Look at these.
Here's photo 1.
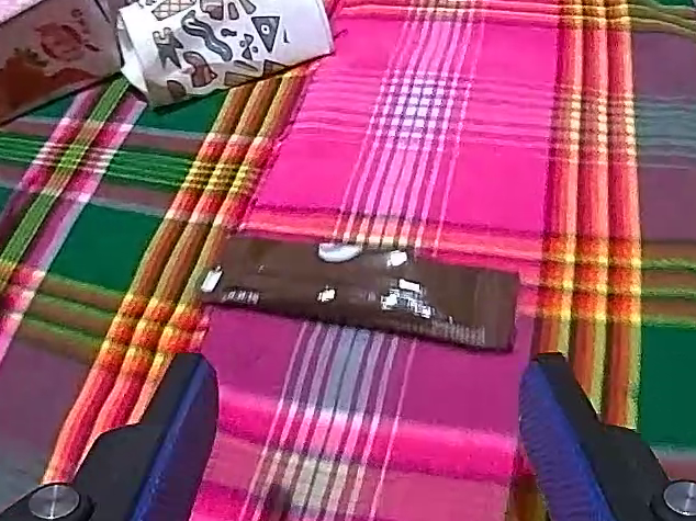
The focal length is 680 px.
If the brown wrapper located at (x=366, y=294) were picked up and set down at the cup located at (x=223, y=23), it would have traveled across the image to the left.
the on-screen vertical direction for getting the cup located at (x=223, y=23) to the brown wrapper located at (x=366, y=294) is down
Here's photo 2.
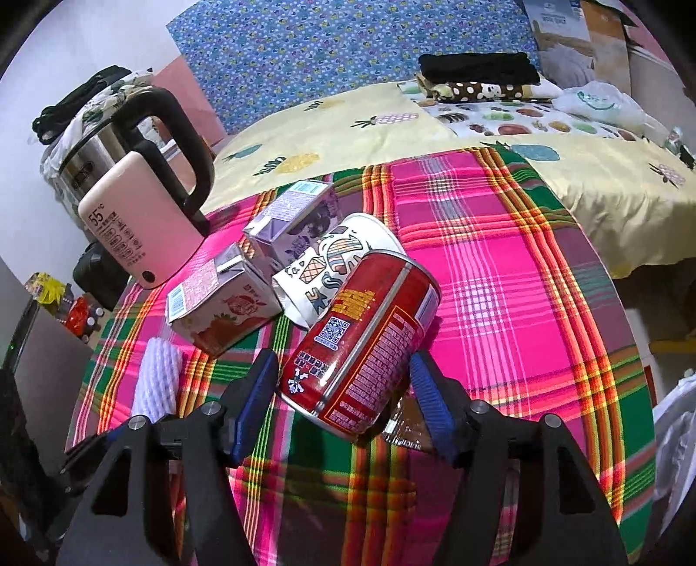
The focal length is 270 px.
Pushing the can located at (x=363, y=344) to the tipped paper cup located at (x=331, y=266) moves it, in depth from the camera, farther
